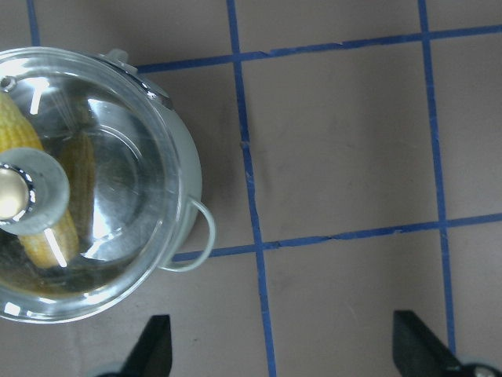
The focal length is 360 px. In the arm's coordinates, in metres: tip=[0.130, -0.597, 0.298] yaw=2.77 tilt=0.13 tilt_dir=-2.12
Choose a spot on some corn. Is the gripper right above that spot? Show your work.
Corn: at (51, 247)
Where the gripper would land: (258, 237)
Gap right in the image ≈ -0.194 m
Gap up in the image ≈ 0.010 m (measured parallel to the ground, though from here the point appears below the landing spot)
Image right, in the arm's axes = (cos(yaw), sin(yaw)) = (cos(2.77), sin(2.77)) = (-0.932, 0.363)
Image up, in the arm's axes = (-sin(yaw), cos(yaw)) = (-0.363, -0.932)
Move = gap right × image right + gap up × image up = -0.194 × (-0.932, 0.363) + 0.010 × (-0.363, -0.932) = (0.177, -0.080) m
Goal = tip + move = (0.130, -0.597) + (0.177, -0.080) = (0.307, -0.677) m
Length of the move = √(0.177² + (-0.080)²) = 0.194 m
Lined up (within 0.02 m)? 0.194 ≥ 0.02, so no
